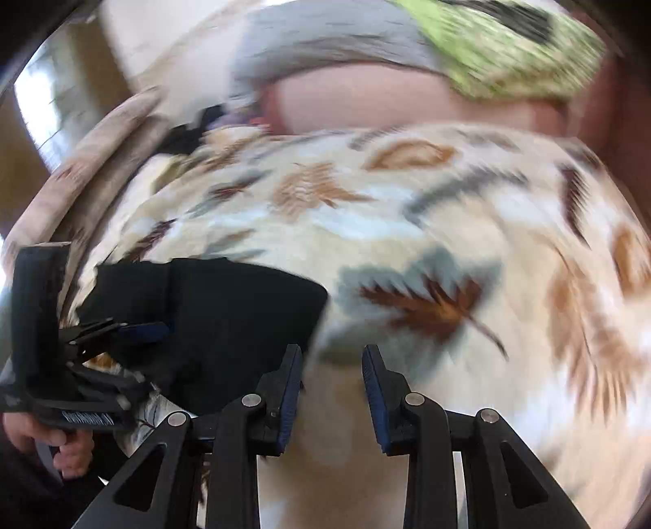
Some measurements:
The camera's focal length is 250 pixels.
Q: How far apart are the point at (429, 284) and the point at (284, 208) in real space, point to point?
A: About 8.3 in.
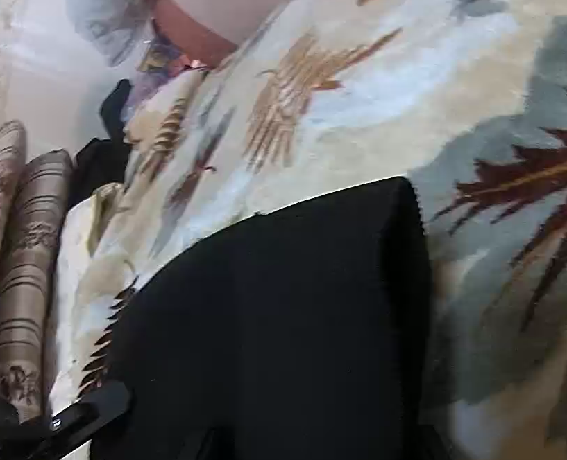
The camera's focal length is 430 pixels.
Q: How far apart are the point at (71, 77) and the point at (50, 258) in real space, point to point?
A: About 25.6 in.
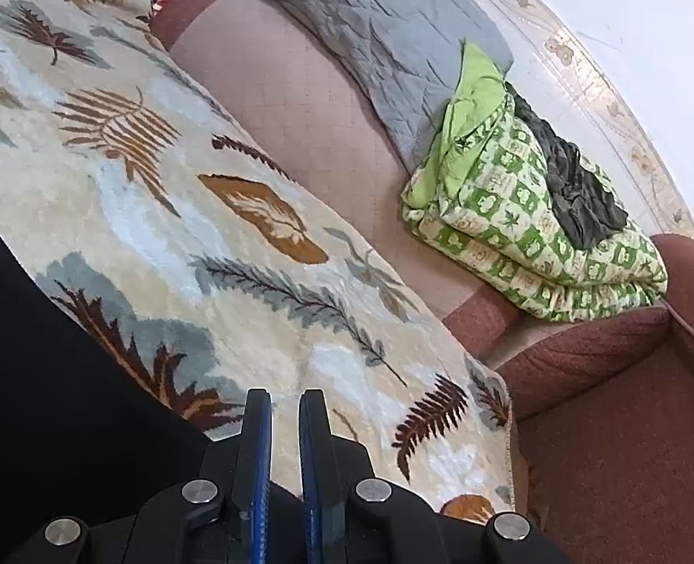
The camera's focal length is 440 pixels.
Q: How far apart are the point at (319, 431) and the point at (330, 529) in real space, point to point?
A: About 1.2 in.
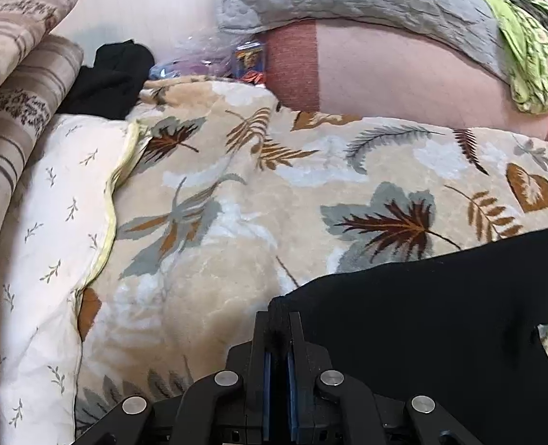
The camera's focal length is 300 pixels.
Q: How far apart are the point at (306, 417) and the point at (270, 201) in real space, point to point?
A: About 9.9 in.
